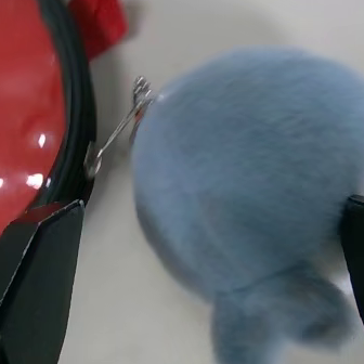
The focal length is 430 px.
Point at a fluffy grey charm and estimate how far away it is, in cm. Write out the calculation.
Pixel: (272, 186)
Opposite edges: (212, 61), (347, 335)
Size in pixels = sqrt((347 - 212)**2 + (335 - 61)**2) = 305 px
Actual size ~ 6.9 cm
Depth = focal length * actual size / size in pixels = 430 * 6.9 / 305 = 9.7 cm
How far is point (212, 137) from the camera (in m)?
0.10
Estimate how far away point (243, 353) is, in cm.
9.2
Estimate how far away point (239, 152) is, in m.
0.10
